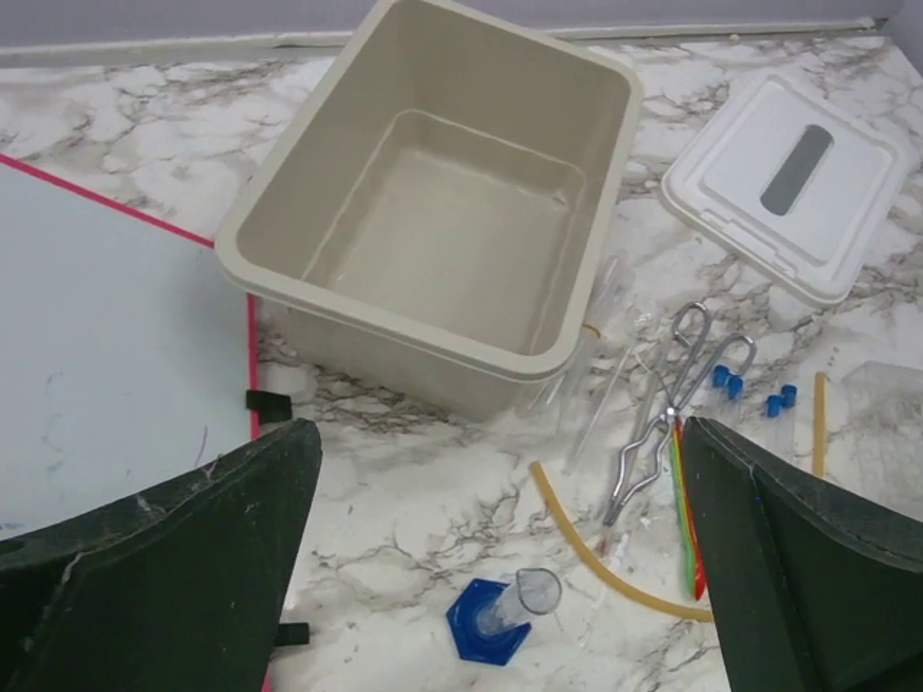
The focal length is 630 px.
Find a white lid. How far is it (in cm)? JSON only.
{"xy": [785, 180], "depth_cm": 66.0}
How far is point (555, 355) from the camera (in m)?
0.355
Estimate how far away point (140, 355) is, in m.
0.368
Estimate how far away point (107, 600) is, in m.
0.073
